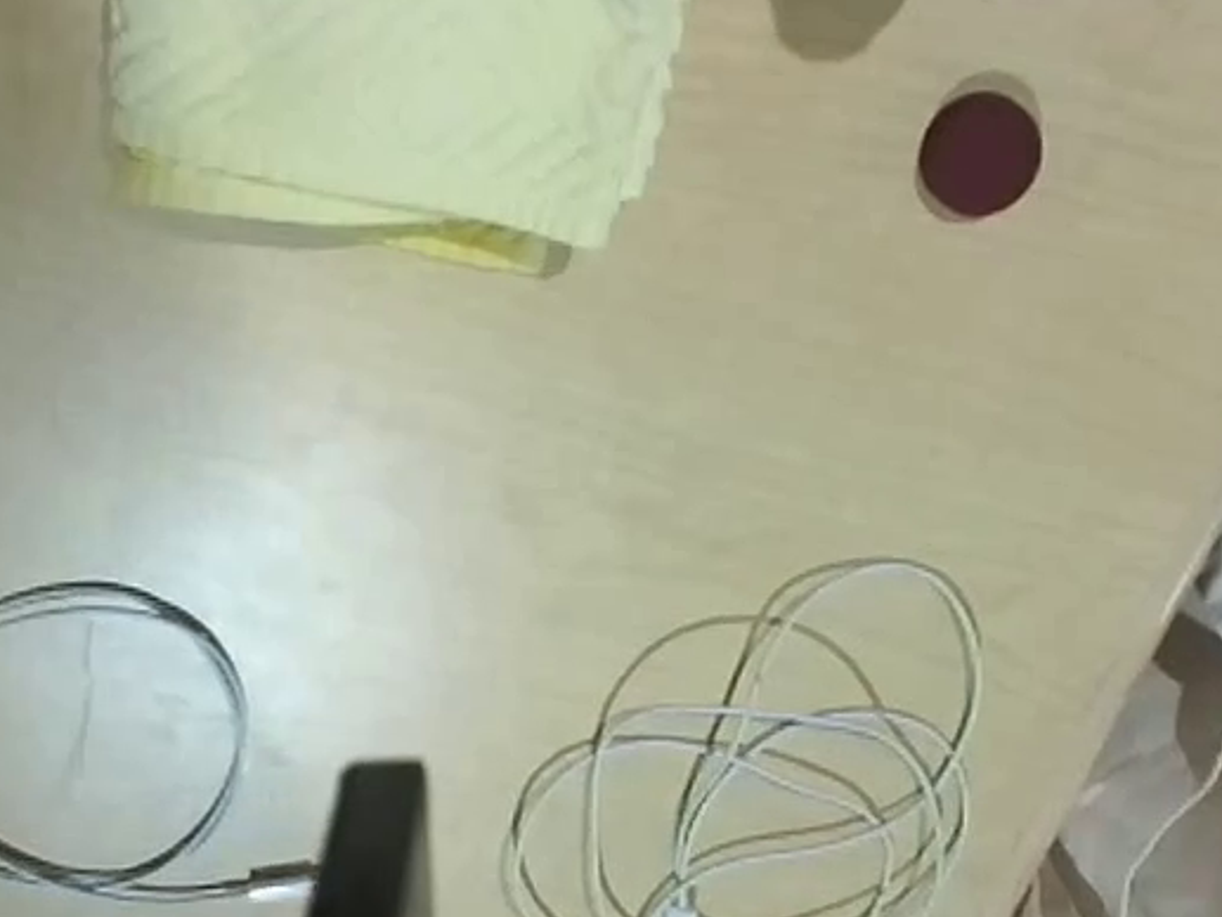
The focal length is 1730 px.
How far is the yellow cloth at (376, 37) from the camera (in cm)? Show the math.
Real size ≈ 17.3 cm
Endpoints: (109, 37), (677, 37)
Size in pixels = 677 − 109 = 568 px
Distance from the camera = focal length × real size / size in pixels = 1730 × 17.3 / 568 = 52.7 cm
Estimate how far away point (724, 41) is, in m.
0.56
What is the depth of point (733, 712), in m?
0.70
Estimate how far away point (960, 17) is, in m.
0.57
